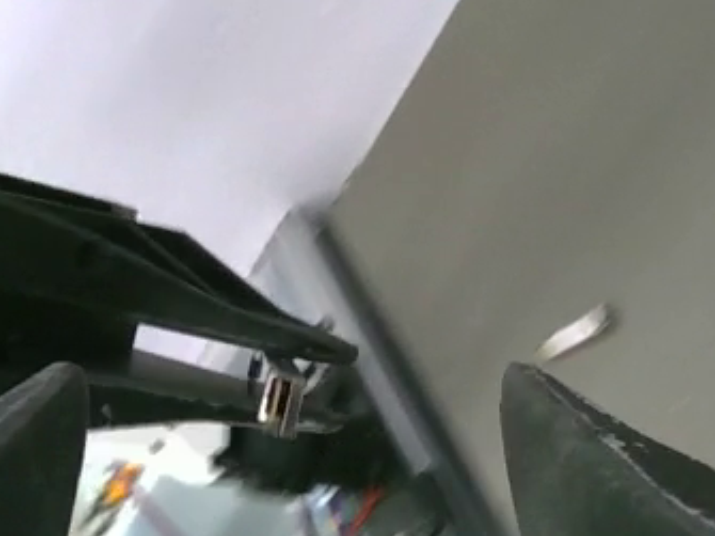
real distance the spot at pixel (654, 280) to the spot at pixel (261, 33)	437 millimeters
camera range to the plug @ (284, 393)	239 millimeters
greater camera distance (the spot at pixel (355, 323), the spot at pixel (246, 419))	the spot at pixel (355, 323)
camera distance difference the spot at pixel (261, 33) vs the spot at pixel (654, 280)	261 millimeters
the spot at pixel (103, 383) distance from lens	218 millimeters
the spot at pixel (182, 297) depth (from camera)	224 millimeters
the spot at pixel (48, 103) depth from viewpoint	745 millimeters
